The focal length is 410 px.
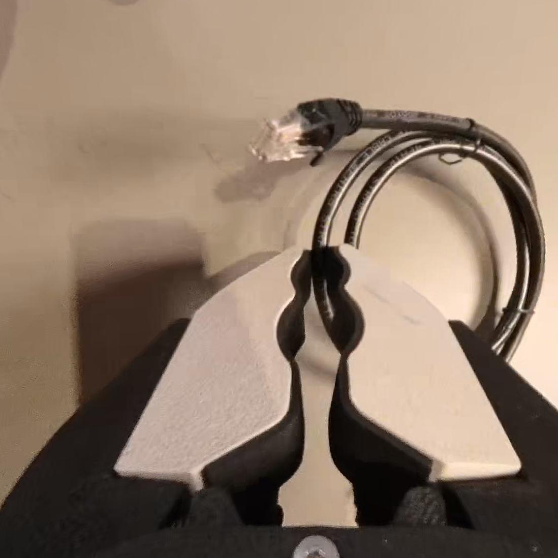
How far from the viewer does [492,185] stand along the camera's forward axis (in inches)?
7.86

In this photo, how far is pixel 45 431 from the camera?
0.16 m

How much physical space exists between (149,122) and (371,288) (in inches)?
5.08

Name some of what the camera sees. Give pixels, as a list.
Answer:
- coiled black ethernet cord (518, 213)

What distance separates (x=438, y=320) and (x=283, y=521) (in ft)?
0.41

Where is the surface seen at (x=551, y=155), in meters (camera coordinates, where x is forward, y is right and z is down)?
(0.206, 0.148, -0.067)

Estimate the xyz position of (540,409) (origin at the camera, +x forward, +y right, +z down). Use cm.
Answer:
(6.9, 4.7, 2.3)

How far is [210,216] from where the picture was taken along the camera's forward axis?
0.18m

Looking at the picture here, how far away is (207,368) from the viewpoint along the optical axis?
3.32 inches

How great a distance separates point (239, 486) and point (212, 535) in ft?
0.05

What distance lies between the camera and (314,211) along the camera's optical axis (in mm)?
186

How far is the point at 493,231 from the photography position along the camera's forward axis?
19.7 cm

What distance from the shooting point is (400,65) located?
20.0cm

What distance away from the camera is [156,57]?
184 mm
